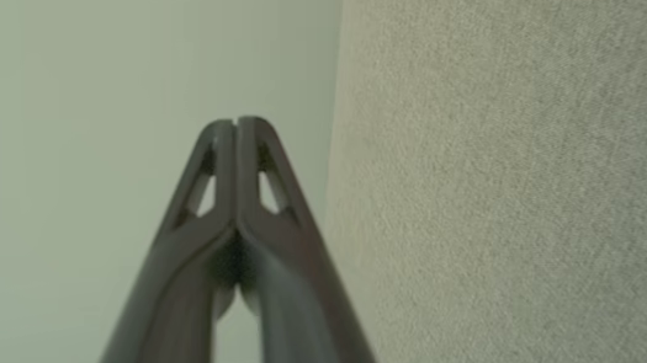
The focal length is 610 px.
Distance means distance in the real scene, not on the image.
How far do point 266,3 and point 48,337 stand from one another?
0.770 meters

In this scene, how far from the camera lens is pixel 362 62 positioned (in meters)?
0.410

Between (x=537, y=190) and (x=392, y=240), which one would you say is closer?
(x=537, y=190)

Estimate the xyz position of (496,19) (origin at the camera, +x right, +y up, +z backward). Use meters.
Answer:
(0.067, 0.064, -0.245)

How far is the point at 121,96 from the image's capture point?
2.806 feet

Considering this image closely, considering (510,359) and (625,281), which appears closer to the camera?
(625,281)

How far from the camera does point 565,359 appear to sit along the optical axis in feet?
0.792

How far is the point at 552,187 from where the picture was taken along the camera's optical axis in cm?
22.9

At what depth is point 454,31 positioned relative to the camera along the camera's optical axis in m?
0.277

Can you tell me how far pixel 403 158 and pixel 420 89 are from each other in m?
0.050

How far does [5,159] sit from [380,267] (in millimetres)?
684

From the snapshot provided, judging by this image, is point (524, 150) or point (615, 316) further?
point (524, 150)

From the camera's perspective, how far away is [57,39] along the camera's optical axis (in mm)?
772

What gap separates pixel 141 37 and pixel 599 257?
714mm

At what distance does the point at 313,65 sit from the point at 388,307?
0.556m

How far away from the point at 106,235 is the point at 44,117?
256mm

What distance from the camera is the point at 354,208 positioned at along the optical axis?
0.475 m

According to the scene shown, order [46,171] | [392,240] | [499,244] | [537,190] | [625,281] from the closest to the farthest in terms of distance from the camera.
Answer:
1. [625,281]
2. [537,190]
3. [499,244]
4. [392,240]
5. [46,171]

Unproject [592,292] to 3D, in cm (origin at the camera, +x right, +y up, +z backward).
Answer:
(8.6, -3.5, -22.2)

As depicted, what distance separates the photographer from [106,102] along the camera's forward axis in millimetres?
854

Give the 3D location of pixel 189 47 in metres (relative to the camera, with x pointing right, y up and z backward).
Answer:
(-0.189, 0.189, -0.835)

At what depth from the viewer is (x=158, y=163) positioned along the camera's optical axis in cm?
94.9

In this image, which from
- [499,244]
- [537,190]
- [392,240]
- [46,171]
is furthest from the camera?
[46,171]
